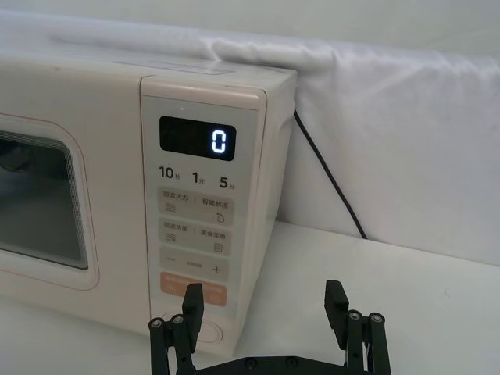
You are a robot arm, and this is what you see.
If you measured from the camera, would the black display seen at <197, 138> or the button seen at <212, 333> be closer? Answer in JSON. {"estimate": "black display"}
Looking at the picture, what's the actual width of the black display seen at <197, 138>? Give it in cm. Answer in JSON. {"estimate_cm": 2.3}
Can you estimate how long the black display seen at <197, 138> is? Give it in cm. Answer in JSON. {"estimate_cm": 5.3}
